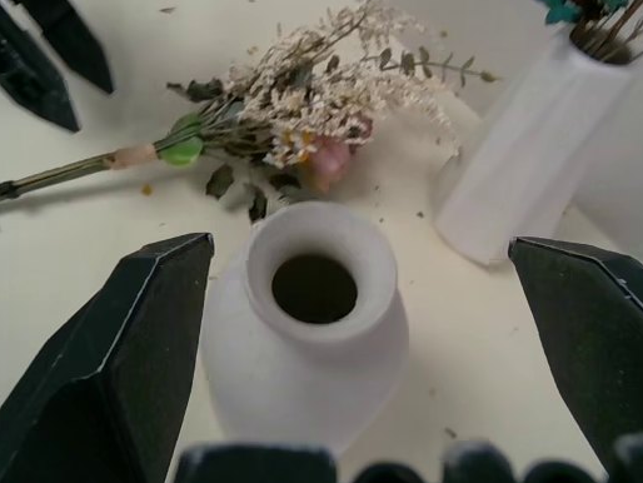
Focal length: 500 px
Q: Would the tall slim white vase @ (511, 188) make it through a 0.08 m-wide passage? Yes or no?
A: Yes
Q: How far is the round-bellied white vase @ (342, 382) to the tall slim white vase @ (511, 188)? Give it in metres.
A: Approx. 0.18 m
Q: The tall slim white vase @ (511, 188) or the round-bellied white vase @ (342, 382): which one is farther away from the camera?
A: The tall slim white vase
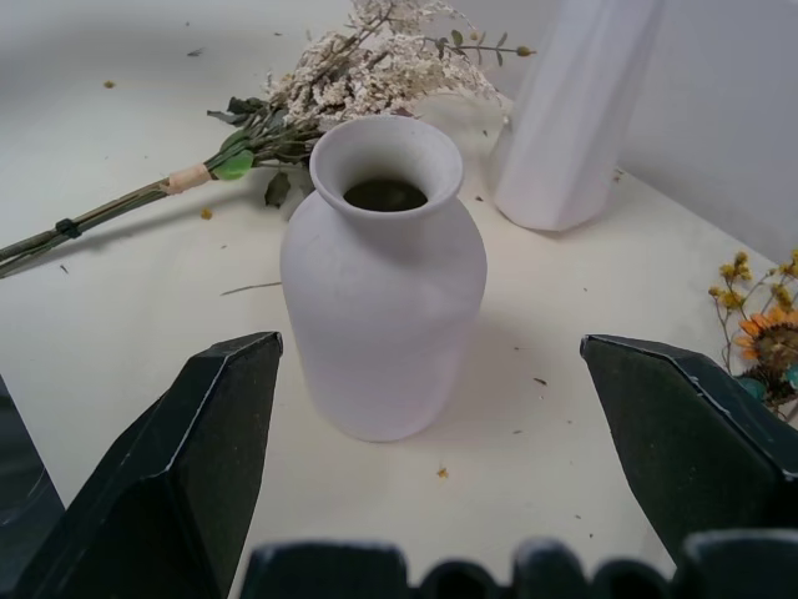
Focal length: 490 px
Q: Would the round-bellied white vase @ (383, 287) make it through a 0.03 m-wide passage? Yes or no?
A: No
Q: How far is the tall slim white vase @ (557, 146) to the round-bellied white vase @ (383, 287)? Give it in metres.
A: Approx. 0.19 m
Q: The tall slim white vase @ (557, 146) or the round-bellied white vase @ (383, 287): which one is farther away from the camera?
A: The tall slim white vase
